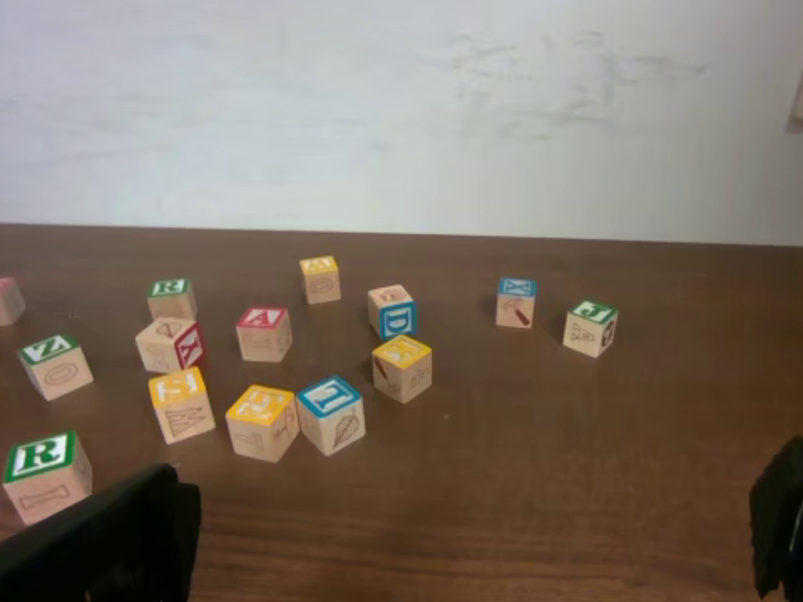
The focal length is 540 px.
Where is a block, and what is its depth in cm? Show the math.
Location: (328, 402)
Edge pixels: (316, 384), (347, 445)
Size in pixels = √((347 - 316)² + (445 - 384)²) = 68 px
Physical size ≈ 4.3 cm
Distance from the camera = focal length × physical size / size in pixels = 540 × 4.3 / 68 = 34.1 cm
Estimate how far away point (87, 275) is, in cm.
53.5
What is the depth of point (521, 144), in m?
0.588
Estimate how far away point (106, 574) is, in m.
0.073
